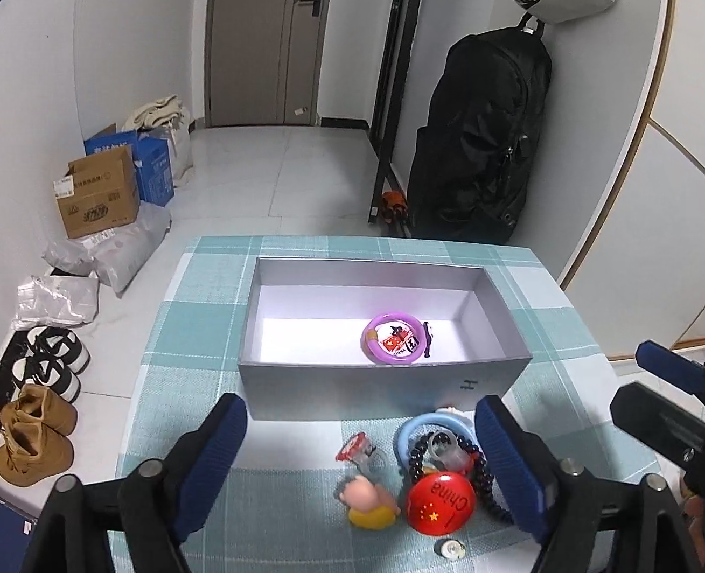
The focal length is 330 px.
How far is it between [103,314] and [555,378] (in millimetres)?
1036

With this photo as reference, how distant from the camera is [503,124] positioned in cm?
42.1

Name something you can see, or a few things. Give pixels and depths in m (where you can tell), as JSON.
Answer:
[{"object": "red badge", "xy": [439, 502], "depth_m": 0.157}, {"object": "blue ring", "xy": [432, 426]}, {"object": "purple ring", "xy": [391, 339]}, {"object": "grey box", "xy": [387, 378], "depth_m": 0.180}, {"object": "checked tablecloth", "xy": [187, 324], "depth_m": 0.255}]

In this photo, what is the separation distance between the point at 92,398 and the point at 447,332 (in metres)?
0.78

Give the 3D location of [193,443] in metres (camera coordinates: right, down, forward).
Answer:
(-0.043, 0.041, 0.074)

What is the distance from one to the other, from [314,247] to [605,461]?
14.04 inches

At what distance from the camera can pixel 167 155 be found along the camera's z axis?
113.9 cm

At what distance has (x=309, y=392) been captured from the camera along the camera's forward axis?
0.601ft

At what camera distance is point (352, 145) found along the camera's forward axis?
200.0 cm

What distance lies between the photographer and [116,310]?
777 mm

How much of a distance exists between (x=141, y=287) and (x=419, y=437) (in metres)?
0.95

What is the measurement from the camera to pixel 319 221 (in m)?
1.23

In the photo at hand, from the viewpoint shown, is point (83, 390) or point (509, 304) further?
point (83, 390)

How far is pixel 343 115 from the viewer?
2262mm

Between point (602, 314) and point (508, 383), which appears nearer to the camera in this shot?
point (508, 383)

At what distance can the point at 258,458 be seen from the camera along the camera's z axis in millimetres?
181

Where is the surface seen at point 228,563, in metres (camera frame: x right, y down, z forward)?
(-0.070, 0.150, 0.126)

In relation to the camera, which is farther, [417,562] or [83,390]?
[83,390]
